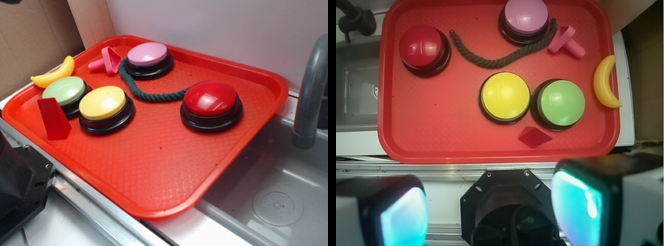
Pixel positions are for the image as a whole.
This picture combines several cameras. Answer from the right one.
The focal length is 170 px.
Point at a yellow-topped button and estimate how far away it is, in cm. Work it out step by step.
Location: (505, 97)
Edges: (488, 79), (522, 112)
Size in the image = √((522 - 488)² + (112 - 79)²) = 47 px
Actual size ≈ 7.6 cm
Distance = focal length × actual size / size in the image = 170 × 7.6 / 47 = 27.5 cm
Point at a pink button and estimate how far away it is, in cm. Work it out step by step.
Location: (525, 17)
Edges: (504, 17), (548, 17)
Size in the image = 548 - 504 = 44 px
Actual size ≈ 7.0 cm
Distance = focal length × actual size / size in the image = 170 × 7.0 / 44 = 27.0 cm
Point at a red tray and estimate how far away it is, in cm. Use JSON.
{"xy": [408, 139], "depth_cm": 29.2}
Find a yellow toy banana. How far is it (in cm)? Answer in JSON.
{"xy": [606, 82], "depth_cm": 26.5}
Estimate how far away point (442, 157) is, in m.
0.28
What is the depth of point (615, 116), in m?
0.28
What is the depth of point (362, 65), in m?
0.30
